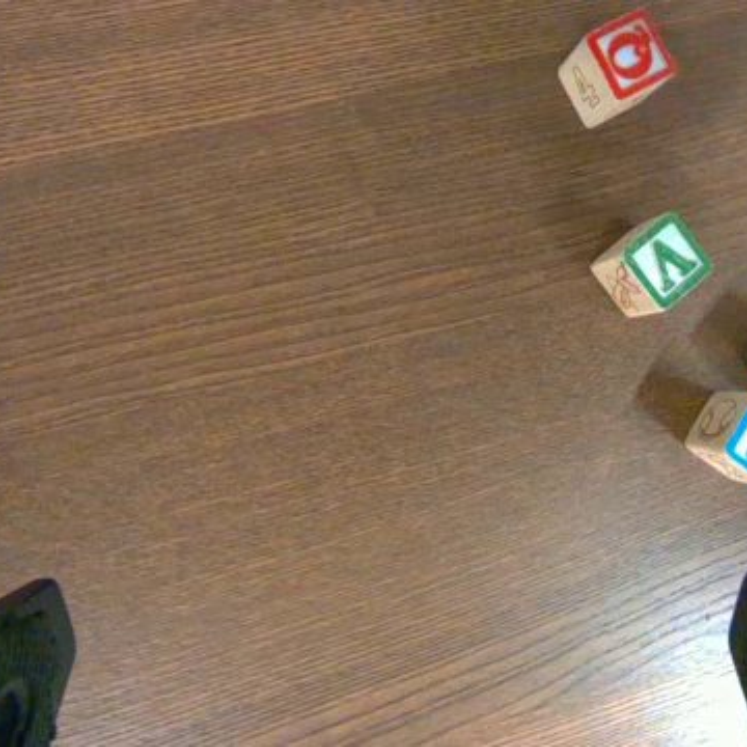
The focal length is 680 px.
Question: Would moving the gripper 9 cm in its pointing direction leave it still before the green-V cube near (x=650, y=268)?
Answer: yes

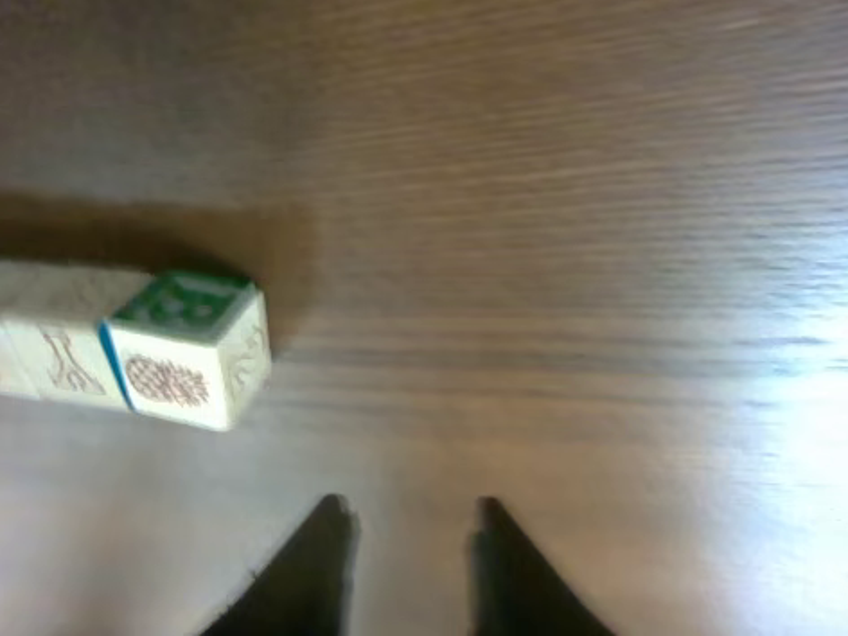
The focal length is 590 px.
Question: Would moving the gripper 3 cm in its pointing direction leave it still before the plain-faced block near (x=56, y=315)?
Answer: yes

